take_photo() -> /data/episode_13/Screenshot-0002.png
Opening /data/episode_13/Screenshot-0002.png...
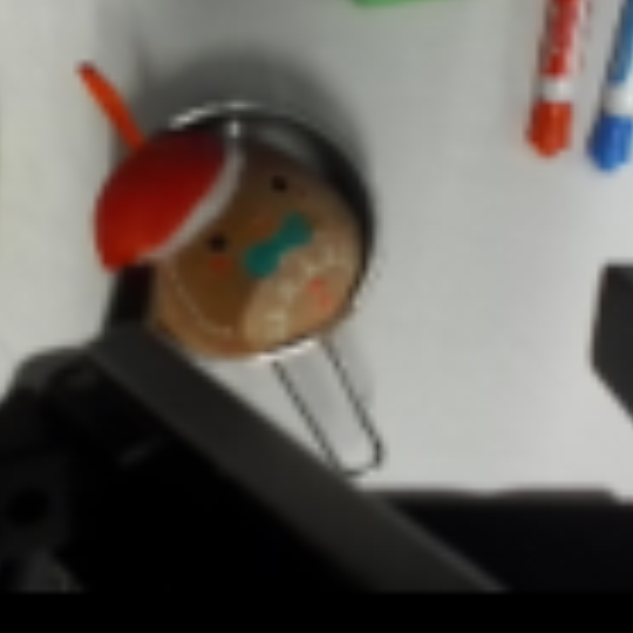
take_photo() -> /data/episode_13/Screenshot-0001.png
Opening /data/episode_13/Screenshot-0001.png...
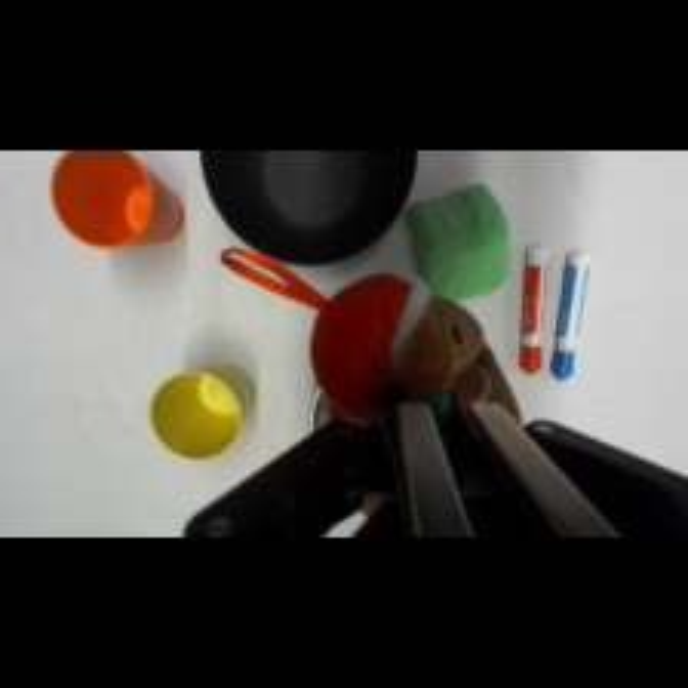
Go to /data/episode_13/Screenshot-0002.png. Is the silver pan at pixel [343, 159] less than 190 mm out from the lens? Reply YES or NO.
NO.
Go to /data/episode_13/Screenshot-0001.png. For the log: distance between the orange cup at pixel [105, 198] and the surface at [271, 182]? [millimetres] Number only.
148
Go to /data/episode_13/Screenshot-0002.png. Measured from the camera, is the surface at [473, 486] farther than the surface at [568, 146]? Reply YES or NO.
YES.
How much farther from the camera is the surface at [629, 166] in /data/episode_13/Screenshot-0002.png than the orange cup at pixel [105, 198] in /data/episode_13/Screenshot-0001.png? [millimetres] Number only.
122
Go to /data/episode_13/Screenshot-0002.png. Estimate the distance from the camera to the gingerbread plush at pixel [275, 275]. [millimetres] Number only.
374
